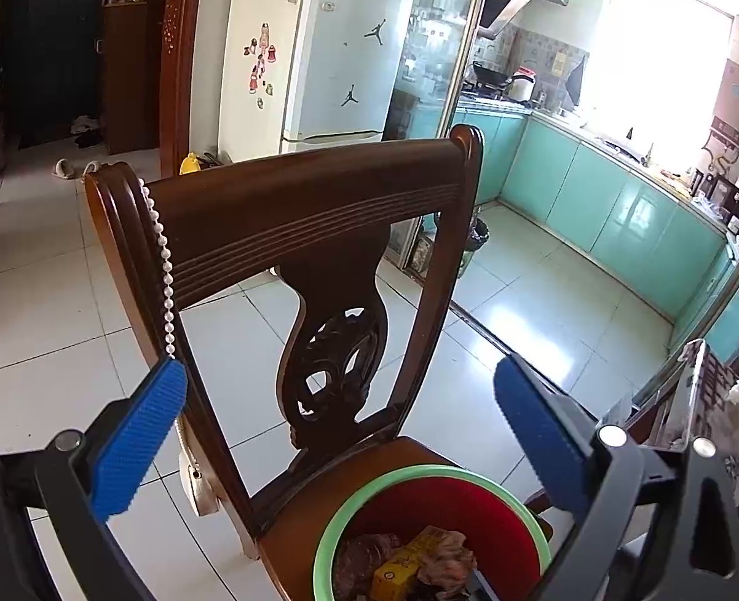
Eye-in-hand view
**Give me the range from the camera to pixel x=496, y=61.**
8.3 feet.

**camera to pixel x=78, y=260 longer than camera to the bin at pixel x=339, y=517?**
yes

**What depth does the camera see pixel x=271, y=318 at?**
I'd say 4.6 feet.

**Does pixel x=220, y=270 lie farther from the camera than pixel x=642, y=214?**
no

**How far is pixel x=642, y=214 away from the bin at pixel x=339, y=517?**
About 8.5 feet apart.

**In this picture, how far from the camera is pixel x=75, y=29?**
About 5.6 feet.

**I'd like to know the distance between pixel x=216, y=127 and pixel x=78, y=260.**
My estimate is 3.0 feet.

